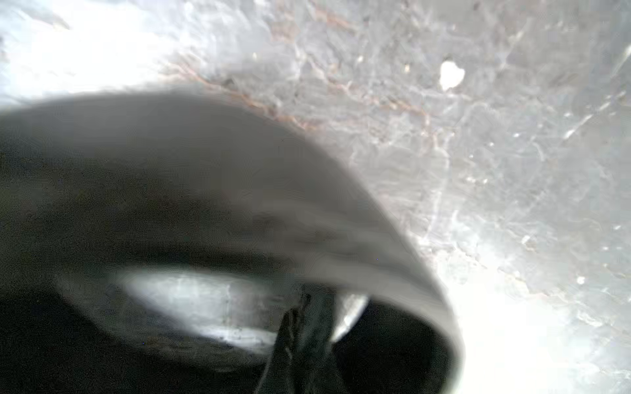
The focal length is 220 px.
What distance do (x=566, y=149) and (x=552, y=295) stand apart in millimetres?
85

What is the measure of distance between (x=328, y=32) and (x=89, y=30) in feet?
0.183

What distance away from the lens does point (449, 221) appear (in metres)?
0.088

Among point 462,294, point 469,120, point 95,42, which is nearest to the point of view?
point 95,42

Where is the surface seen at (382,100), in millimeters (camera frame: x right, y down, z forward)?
(23, -27, 66)

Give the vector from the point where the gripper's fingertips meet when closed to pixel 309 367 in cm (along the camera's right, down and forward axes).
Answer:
(0.0, -0.4, -3.1)

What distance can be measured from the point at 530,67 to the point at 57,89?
13.3cm

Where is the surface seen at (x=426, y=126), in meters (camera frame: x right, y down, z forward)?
(0.039, -0.021, 0.071)

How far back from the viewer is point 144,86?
57 mm

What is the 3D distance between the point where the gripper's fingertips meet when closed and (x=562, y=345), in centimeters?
18.1

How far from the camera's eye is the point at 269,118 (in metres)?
0.064

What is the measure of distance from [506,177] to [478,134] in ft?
0.078

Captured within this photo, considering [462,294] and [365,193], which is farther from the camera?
[462,294]

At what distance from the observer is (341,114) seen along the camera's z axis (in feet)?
0.216

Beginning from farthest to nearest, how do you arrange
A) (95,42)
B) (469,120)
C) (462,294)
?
1. (462,294)
2. (469,120)
3. (95,42)

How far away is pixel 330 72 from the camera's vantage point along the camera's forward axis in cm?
6.1

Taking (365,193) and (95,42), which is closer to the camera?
(95,42)

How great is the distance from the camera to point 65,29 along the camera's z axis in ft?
0.162

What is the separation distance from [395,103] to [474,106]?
2.8 cm

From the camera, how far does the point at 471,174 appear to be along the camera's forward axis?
0.081 meters

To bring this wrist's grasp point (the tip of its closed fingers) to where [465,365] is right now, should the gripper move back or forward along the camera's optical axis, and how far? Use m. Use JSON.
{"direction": "forward", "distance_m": 0.039}

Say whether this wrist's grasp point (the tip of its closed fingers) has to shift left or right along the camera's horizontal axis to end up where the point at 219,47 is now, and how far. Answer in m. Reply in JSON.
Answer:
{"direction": "left", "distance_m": 0.022}

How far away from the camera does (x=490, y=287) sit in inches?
4.27

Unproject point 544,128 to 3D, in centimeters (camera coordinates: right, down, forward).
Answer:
(8.5, -2.3, 7.9)

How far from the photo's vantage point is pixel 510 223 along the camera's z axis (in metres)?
0.094

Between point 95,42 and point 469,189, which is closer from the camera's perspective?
point 95,42

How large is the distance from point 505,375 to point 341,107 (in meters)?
0.203
